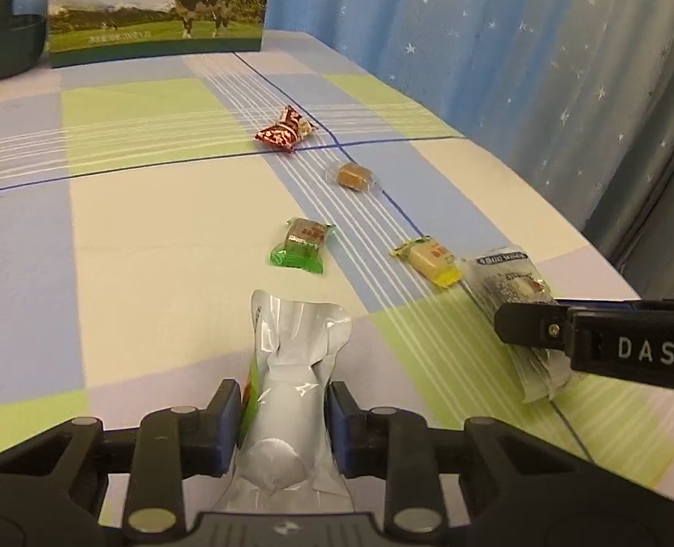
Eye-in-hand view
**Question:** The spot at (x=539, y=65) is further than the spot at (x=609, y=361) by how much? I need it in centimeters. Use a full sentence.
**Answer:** The camera's distance to the spot at (x=539, y=65) is greater than its distance to the spot at (x=609, y=361) by 76.4 cm.

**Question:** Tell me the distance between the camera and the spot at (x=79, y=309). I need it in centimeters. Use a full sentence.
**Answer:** The spot at (x=79, y=309) appears at a camera distance of 19.9 cm.

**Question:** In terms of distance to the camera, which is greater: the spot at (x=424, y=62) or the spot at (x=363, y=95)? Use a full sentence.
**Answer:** Looking at the spot at (x=424, y=62) and the spot at (x=363, y=95), the one further back is the spot at (x=424, y=62).

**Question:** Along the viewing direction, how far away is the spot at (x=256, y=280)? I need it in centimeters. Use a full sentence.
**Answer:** In camera coordinates, the spot at (x=256, y=280) has a depth of 24.3 cm.

